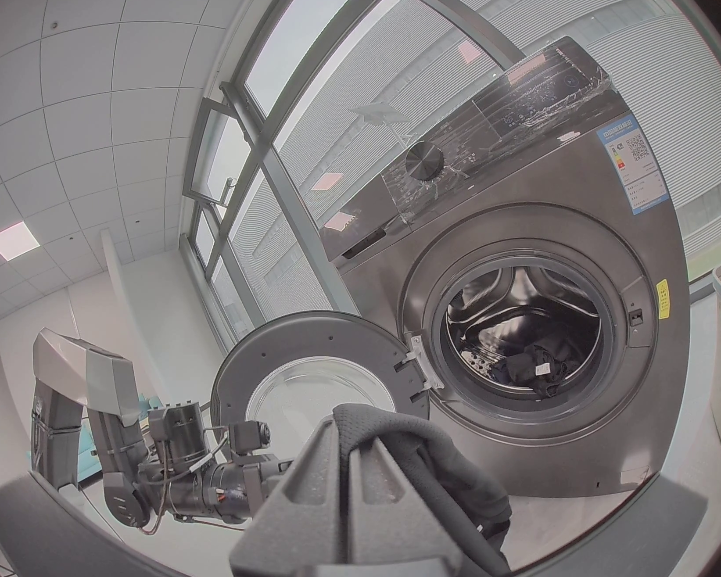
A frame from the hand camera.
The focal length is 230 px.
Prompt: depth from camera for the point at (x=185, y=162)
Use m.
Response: 2.07m.

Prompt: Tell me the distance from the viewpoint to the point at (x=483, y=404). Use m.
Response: 0.40m.

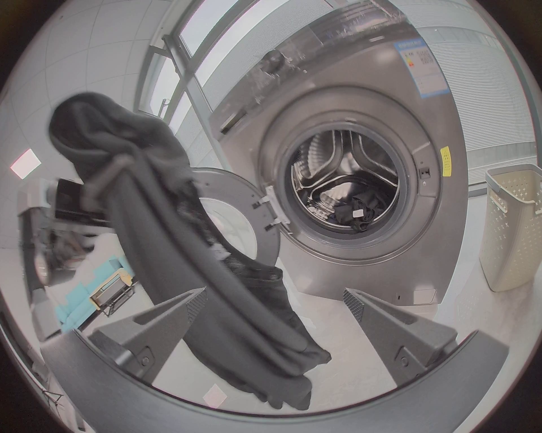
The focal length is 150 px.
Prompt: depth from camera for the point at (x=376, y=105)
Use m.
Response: 0.19m.

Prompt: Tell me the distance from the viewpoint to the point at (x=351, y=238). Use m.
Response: 0.38m.

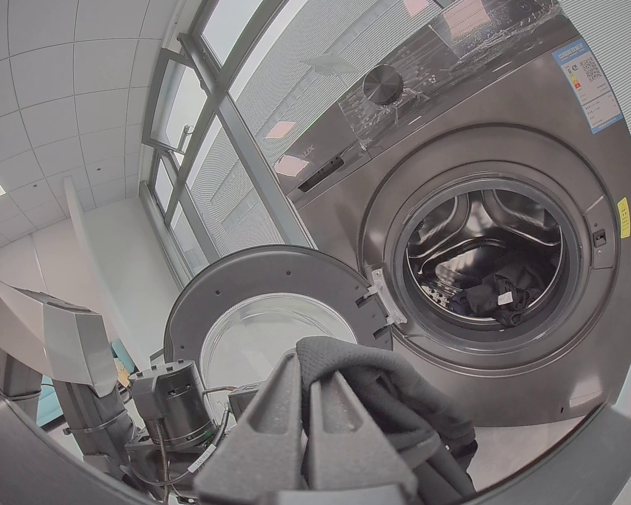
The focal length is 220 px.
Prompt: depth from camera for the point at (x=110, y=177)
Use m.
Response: 2.40m.

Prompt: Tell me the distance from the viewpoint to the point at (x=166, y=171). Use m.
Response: 2.41m.

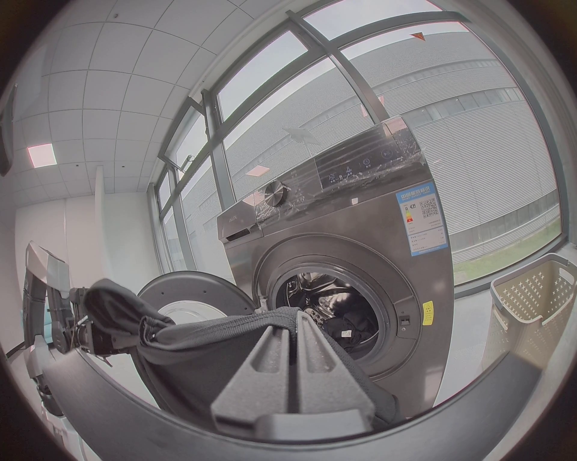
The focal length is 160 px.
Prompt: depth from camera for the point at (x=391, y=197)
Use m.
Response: 0.23m.

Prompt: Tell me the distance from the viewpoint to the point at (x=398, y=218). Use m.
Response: 0.23m.

